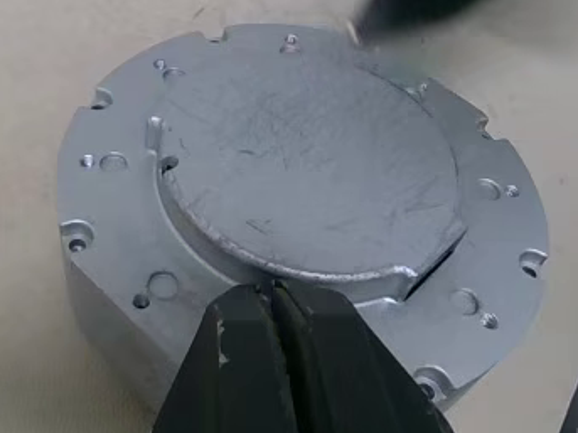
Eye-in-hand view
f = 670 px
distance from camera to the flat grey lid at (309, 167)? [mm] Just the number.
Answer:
118
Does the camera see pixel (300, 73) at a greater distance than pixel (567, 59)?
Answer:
nope
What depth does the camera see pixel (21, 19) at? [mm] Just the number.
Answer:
177
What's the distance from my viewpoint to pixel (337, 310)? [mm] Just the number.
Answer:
90
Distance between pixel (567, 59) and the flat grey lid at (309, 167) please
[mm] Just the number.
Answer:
140
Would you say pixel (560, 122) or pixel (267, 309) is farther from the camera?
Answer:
pixel (560, 122)
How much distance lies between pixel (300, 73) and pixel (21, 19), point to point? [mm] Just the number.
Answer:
92
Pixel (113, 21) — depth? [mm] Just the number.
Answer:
186
